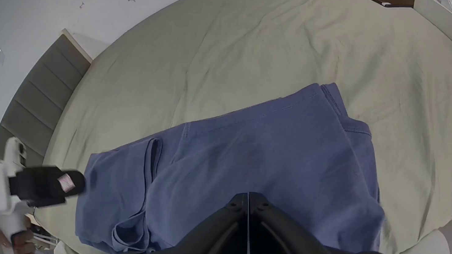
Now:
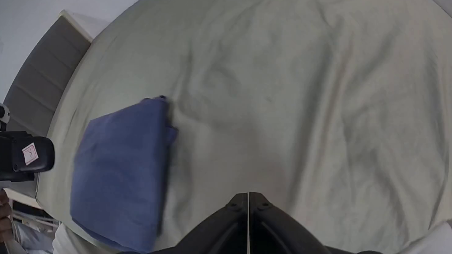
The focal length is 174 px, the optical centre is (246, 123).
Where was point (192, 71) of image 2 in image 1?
[189, 99]
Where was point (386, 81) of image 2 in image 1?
[371, 102]
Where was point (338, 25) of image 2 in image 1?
[324, 51]
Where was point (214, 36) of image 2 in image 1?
[209, 65]
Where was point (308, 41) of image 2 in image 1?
[296, 68]
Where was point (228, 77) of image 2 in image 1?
[222, 106]
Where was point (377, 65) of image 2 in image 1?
[362, 87]
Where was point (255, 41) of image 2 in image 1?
[247, 70]
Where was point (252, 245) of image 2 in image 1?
on the gripper
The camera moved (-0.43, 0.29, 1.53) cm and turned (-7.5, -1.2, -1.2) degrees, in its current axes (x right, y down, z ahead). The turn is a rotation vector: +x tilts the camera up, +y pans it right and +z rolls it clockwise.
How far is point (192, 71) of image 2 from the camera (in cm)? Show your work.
In image 1: (189, 99)
Lens distortion: small
With the camera's turn undone = (189, 99) rotated by (7.5, 1.2, 1.2) degrees = (192, 74)
Disparity in y = 74 - 71 = 3 px, too small to triangulate
Depth ≈ 24.4 cm
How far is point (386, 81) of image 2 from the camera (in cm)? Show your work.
In image 1: (371, 102)
Lens distortion: too large to triangulate
Depth ≈ 15.4 cm
